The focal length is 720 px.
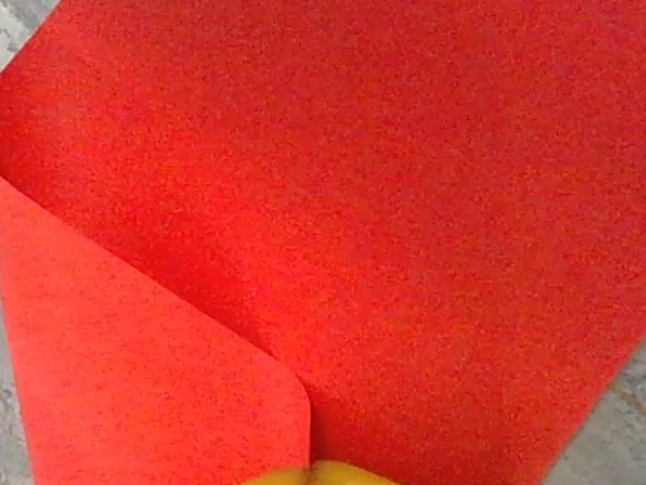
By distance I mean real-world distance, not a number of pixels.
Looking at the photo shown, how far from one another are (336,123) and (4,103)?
6.4 centimetres

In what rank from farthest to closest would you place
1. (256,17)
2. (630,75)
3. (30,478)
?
(30,478)
(256,17)
(630,75)

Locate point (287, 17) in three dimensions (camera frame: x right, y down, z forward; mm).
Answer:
(-5, -31, 96)

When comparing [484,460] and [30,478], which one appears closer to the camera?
[484,460]

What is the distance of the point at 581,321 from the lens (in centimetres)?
8.0

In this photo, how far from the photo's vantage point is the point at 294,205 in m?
0.096

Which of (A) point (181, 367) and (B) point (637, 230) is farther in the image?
(A) point (181, 367)

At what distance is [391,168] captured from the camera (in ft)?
0.295

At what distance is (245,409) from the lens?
0.100 metres

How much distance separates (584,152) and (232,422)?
2.31 inches

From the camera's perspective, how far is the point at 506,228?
8.3cm

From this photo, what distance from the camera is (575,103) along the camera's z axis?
0.260 ft

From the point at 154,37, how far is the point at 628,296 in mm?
75

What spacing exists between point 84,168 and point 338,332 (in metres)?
0.051

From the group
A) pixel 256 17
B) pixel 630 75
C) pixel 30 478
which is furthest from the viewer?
pixel 30 478

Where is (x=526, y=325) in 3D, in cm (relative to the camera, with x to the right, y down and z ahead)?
(2.3, 1.0, 8.3)

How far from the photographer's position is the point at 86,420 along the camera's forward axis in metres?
0.114

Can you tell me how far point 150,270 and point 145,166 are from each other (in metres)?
0.016

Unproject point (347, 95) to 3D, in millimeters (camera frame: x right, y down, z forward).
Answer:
(3, -19, 92)

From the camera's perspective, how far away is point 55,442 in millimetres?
118

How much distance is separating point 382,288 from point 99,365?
0.050m

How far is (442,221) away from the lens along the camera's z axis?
8.7 cm

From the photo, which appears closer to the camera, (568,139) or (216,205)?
(568,139)
